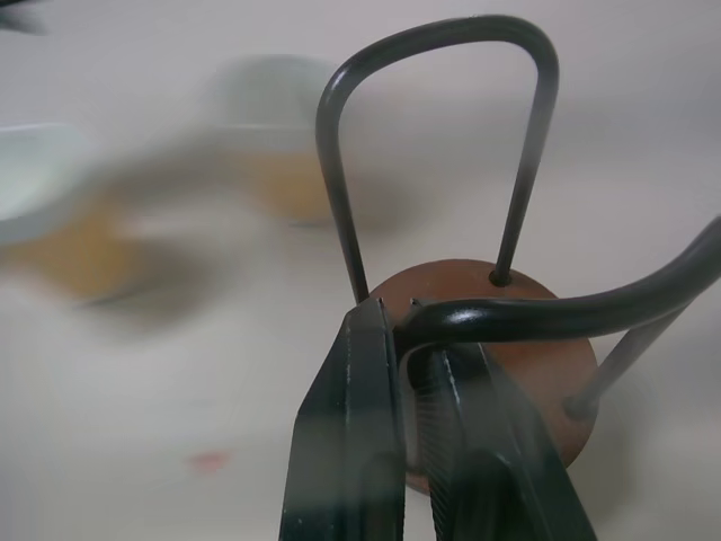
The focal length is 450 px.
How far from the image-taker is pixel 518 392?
0.070 metres

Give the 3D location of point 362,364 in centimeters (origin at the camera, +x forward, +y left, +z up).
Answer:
(7.0, -0.1, -1.5)

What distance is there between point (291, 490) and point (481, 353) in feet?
0.119

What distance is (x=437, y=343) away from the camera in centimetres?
7.6

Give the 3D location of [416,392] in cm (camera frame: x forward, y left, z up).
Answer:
(8.1, -1.1, -2.2)

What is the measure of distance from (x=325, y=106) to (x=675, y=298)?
0.239 ft

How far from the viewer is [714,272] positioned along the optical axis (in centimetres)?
6.2

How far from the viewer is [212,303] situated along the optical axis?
26.8 centimetres

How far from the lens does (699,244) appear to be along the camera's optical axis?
6.5cm

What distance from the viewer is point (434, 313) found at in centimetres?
7.5

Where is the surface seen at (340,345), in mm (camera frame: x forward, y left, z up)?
(77, 2, -13)

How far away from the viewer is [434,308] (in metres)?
0.076

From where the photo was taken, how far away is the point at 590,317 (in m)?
0.068

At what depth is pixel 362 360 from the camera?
0.071 metres
